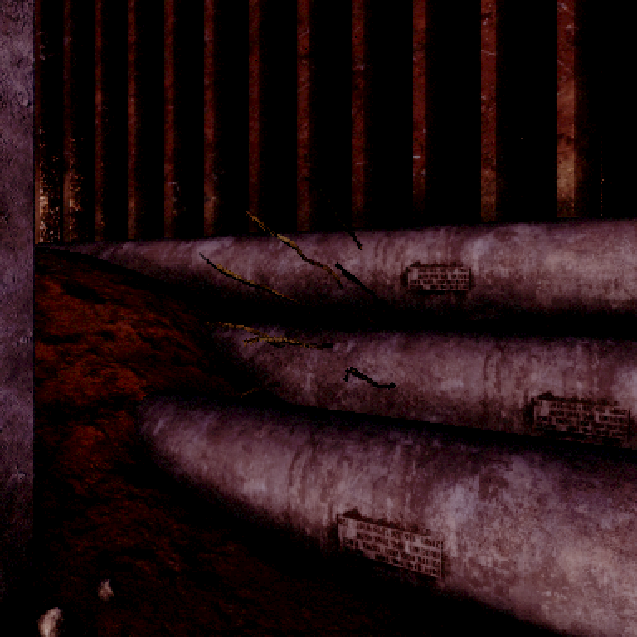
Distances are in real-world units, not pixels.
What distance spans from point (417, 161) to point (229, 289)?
1.80 m

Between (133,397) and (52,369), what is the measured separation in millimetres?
639

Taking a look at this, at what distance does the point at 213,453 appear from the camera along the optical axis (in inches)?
96.4

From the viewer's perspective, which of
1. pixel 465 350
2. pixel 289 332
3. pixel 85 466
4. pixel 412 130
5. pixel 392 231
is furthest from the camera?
pixel 412 130

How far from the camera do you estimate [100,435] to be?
8.32 feet

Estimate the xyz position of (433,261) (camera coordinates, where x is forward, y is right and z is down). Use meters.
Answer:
(3.57, 0.73, -0.39)

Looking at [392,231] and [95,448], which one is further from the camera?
[392,231]

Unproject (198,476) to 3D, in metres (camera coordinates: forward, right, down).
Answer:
(2.44, -0.56, 0.72)

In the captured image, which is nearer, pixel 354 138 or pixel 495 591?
pixel 495 591

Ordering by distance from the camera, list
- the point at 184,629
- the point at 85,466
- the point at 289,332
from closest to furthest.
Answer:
the point at 184,629 → the point at 85,466 → the point at 289,332

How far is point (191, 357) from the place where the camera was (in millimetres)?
3364

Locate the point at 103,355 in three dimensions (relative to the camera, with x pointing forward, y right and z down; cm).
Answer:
(313, -132, 22)

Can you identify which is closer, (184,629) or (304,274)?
(184,629)

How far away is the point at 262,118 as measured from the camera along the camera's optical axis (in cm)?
477

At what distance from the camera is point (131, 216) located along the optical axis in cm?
540

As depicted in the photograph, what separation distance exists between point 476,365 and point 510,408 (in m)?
0.26

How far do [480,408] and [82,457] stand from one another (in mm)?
2009

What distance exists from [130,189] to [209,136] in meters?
1.12

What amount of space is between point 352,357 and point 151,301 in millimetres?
1631

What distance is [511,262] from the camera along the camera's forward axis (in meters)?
3.40

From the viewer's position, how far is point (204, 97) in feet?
16.3

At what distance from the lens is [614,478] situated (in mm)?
1982

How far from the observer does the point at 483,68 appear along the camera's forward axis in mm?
4032
